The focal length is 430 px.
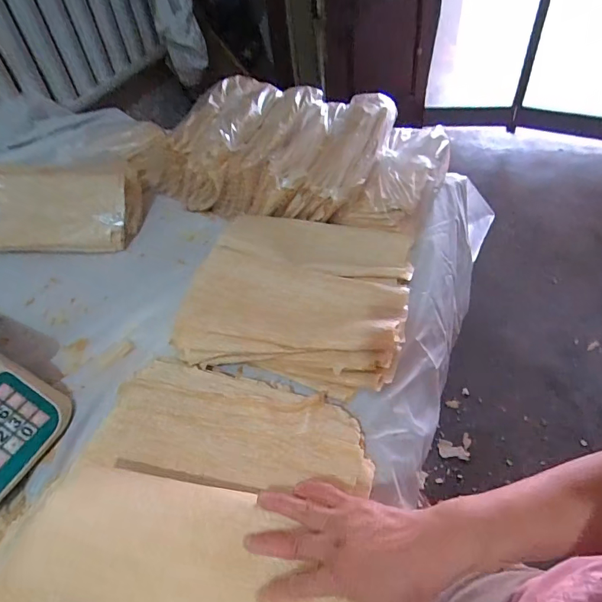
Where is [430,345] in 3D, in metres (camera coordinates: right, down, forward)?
(0.183, 0.063, 0.615)

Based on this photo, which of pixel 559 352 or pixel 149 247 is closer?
pixel 149 247

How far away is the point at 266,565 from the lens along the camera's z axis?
370 mm

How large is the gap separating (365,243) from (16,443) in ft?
1.73

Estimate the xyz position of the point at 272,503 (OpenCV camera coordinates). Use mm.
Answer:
(-26, 186, 399)

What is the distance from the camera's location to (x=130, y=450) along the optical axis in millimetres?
483

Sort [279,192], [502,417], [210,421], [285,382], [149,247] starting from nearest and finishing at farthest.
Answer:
[210,421] → [285,382] → [279,192] → [149,247] → [502,417]

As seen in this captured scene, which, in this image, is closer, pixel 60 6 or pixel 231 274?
pixel 231 274

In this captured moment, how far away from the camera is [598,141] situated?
1.84m

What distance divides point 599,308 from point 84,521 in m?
1.58

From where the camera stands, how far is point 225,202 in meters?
0.79

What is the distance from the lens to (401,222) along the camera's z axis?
2.252 feet

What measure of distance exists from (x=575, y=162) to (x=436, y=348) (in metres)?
1.67

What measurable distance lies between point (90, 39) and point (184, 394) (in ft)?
4.07

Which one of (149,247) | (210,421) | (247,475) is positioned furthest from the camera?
(149,247)

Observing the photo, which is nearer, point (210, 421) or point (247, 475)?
point (247, 475)

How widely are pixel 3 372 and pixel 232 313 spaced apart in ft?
0.90

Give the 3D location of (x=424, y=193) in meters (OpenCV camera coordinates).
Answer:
(0.206, -0.180, 0.725)

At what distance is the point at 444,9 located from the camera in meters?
1.72

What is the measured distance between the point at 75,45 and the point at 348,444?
136.3cm

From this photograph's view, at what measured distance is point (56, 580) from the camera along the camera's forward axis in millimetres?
353

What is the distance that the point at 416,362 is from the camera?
1.901ft

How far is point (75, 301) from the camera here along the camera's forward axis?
2.286 feet
